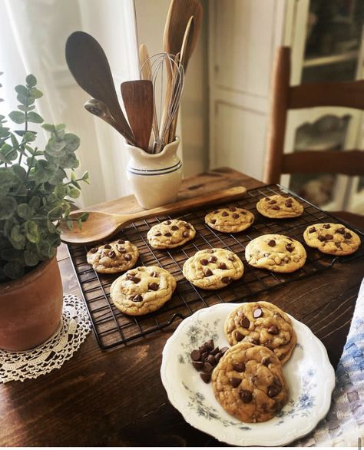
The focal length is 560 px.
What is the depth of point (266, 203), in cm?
96.8
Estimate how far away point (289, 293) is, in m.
0.776
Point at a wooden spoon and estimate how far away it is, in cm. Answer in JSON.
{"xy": [117, 221], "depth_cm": 92.7}
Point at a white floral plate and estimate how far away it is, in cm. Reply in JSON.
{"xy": [208, 409], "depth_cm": 62.5}
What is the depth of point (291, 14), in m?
1.312
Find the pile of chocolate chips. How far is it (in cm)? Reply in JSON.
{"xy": [206, 359], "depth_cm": 66.9}
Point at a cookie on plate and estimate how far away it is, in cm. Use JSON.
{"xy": [249, 383], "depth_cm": 62.4}
